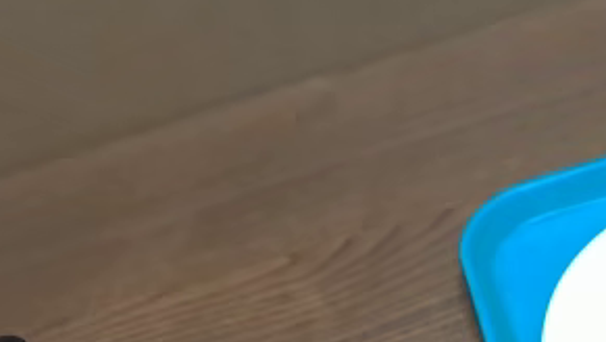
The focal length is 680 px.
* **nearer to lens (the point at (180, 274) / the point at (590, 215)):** the point at (590, 215)
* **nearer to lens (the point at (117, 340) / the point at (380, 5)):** the point at (117, 340)
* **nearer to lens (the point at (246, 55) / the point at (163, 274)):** the point at (163, 274)
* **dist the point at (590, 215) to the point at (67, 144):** 51 cm
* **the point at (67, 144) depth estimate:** 68 cm
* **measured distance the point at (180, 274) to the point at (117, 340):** 6 cm
